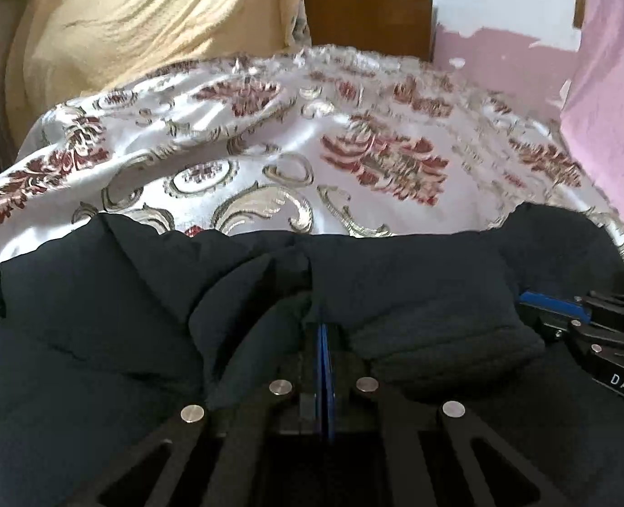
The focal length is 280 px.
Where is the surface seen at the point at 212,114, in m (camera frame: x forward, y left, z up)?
(0.301, 0.123, 0.172)

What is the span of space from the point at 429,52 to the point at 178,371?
5.546 feet

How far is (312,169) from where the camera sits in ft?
0.787

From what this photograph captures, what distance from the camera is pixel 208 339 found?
100 millimetres

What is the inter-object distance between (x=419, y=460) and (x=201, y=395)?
82mm

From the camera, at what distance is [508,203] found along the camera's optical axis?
25.6 centimetres

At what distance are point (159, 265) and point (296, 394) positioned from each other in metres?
0.080

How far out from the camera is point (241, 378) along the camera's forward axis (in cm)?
8.9

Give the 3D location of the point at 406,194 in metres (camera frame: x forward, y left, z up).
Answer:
(0.242, -0.086, 0.054)

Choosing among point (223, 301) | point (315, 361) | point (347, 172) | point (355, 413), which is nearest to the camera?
point (355, 413)

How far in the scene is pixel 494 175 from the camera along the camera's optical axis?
30.0cm

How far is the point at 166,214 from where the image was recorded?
16.9cm

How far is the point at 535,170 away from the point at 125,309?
54.5cm

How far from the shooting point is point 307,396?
0.070 metres

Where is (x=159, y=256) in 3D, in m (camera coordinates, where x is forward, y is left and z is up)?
(0.111, 0.067, -0.001)

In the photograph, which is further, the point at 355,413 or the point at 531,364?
the point at 531,364

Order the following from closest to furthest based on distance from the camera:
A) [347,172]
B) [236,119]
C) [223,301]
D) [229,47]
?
1. [223,301]
2. [347,172]
3. [236,119]
4. [229,47]

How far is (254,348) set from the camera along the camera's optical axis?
0.098 meters

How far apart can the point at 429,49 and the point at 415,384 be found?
5.458ft

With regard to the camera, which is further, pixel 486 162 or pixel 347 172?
pixel 486 162

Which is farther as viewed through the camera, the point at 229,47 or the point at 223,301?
the point at 229,47

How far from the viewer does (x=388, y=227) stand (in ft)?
0.658

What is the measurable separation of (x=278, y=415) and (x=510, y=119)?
78.6 cm
